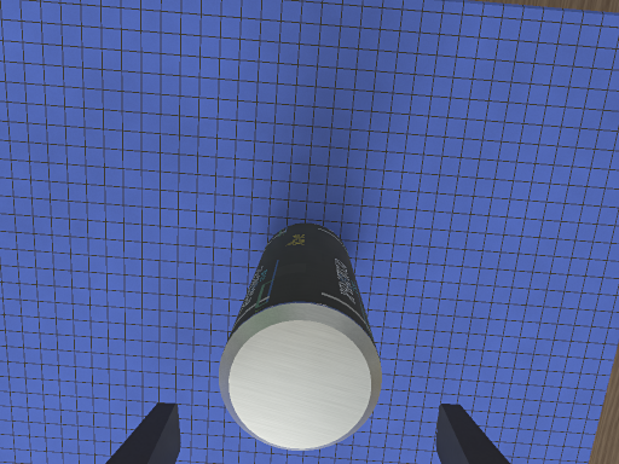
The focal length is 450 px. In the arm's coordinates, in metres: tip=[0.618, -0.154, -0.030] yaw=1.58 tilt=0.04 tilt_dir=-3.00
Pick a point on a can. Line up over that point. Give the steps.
Can: at (301, 346)
Spot straight below the gripper: (308, 383)
Gap right in the picture ~ -0.002 m
Gap up in the picture ~ 0.013 m
Picture right, in the arm's axes = (cos(yaw), sin(yaw)) = (cos(1.58), sin(1.58)) = (-0.009, 1.000)
Picture up, in the arm's axes = (-sin(yaw), cos(yaw)) = (-1.000, -0.009)
Move = gap right * picture right + gap up * picture up = -0.002 * (-0.009, 1.000) + 0.013 * (-1.000, -0.009) = (-0.013, -0.002) m
Target = tip + move = (0.618, -0.154) + (-0.013, -0.002) = (0.605, -0.156) m
Distance to move = sqrt((-0.013)**2 + (-0.002)**2) = 0.013 m
Lined up before the move (within 0.02 m)? 0.013 < 0.02, so yes
